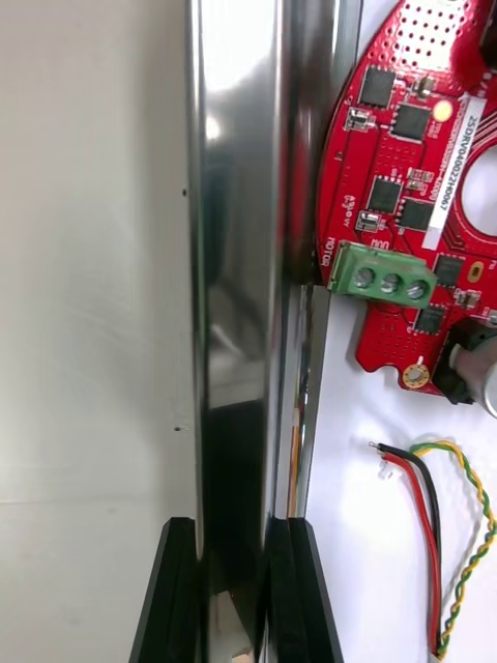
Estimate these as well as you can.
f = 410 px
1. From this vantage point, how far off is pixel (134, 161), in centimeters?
9.4 centimeters.
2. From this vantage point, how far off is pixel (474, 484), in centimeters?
13.4 centimeters.
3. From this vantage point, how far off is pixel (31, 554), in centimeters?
13.2 centimeters.
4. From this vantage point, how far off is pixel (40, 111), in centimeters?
8.9 centimeters.
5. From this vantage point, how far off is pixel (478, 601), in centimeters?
14.9 centimeters.
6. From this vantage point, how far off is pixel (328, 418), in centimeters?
12.2 centimeters.
